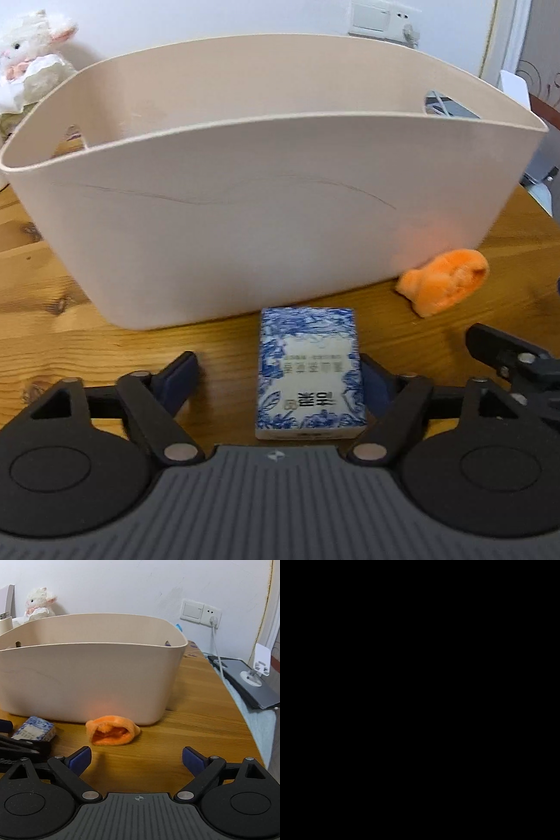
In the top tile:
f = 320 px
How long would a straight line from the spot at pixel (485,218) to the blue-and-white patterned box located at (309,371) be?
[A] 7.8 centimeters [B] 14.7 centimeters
[B] 14.7 centimeters

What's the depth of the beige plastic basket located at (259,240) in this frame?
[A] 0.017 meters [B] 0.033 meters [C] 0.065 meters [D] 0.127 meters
[D] 0.127 meters

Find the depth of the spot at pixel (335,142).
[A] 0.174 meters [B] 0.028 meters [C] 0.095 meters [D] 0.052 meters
[C] 0.095 meters

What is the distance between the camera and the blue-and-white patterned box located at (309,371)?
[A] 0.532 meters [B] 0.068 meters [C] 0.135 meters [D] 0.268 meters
[C] 0.135 meters

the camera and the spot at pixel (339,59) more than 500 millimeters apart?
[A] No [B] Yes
[A] No

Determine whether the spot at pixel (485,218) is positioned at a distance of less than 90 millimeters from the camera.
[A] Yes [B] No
[B] No

